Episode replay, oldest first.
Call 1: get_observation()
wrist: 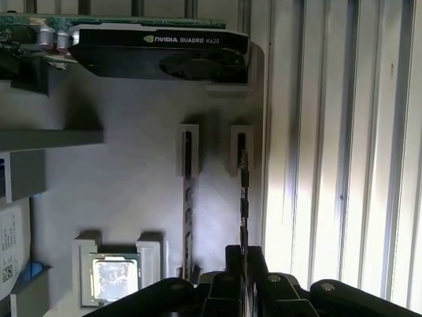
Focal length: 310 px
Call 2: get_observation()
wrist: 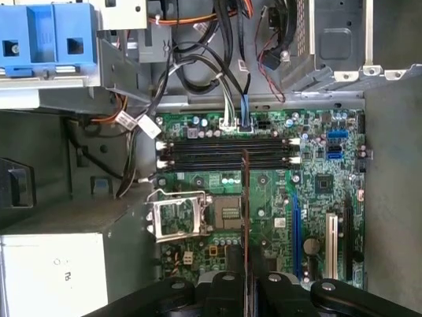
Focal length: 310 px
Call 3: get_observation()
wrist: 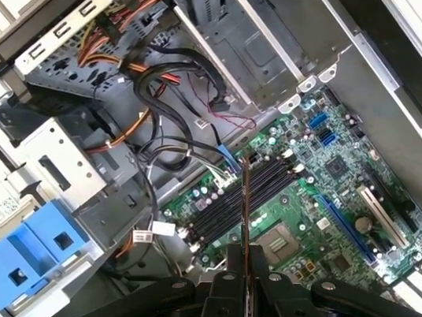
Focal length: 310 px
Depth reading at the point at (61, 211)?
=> 22 cm
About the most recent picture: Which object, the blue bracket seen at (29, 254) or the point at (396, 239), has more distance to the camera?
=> the point at (396, 239)
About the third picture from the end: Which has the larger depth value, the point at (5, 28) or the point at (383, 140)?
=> the point at (383, 140)
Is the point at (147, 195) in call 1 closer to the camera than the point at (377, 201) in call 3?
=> yes
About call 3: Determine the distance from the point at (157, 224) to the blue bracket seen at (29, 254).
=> 14 cm
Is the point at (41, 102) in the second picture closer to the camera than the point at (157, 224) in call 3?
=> yes
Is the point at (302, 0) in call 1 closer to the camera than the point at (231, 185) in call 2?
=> yes
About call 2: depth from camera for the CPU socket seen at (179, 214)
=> 37 cm
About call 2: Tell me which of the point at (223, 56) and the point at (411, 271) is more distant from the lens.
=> the point at (223, 56)
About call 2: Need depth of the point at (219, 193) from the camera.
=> 37 cm
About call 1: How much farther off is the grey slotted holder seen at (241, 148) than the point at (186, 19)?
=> 7 cm
